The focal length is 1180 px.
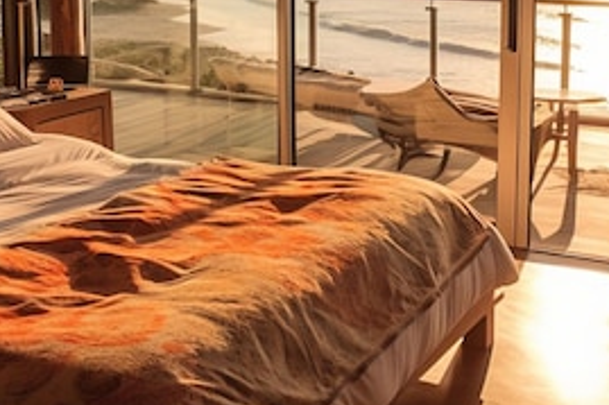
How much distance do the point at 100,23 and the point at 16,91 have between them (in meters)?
1.11

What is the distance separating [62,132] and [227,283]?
2471 millimetres

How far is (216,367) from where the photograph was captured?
2.28 metres

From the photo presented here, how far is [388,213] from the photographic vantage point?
3.21 m

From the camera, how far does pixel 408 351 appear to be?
9.83 ft

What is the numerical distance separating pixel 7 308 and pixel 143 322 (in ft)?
1.07

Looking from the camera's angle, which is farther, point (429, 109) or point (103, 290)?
point (429, 109)

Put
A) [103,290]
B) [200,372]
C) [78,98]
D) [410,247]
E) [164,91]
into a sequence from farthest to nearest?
[164,91], [78,98], [410,247], [103,290], [200,372]

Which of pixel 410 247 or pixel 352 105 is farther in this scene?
pixel 352 105

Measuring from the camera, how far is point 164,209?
323 centimetres

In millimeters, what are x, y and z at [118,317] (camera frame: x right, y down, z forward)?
(-376, 233, 2420)

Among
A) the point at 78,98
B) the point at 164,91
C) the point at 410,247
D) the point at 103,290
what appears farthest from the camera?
the point at 164,91

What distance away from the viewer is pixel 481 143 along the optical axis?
206 inches

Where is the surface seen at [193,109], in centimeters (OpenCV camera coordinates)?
(-56, -47, 593)

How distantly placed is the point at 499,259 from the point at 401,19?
2.73m

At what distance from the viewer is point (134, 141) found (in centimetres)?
605

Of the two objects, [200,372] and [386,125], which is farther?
[386,125]

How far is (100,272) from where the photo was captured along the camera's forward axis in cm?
276

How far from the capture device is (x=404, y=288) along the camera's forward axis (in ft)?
9.95

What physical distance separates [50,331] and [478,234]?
1595 millimetres

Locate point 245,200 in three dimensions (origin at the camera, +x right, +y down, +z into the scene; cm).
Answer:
(-17, -1, 337)

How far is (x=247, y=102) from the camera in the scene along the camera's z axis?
578 centimetres

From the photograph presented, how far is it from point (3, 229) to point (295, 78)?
2.69 metres
